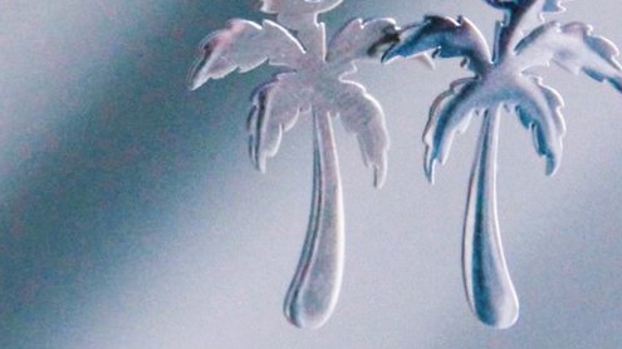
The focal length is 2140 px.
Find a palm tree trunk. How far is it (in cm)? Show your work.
Position in the image: (321, 235)
Opposite edges: (311, 325), (328, 113)
Apparent span = √((328 − 311)² + (325 − 113)²) = 213 px
Real span ≈ 1.3 cm
Depth = focal length × real span / apparent span = 2140 × 1.3 / 213 = 13.1 cm
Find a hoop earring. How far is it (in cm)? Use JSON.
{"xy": [309, 57], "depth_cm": 12.5}
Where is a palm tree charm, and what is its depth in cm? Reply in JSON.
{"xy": [503, 94], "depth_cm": 12.4}
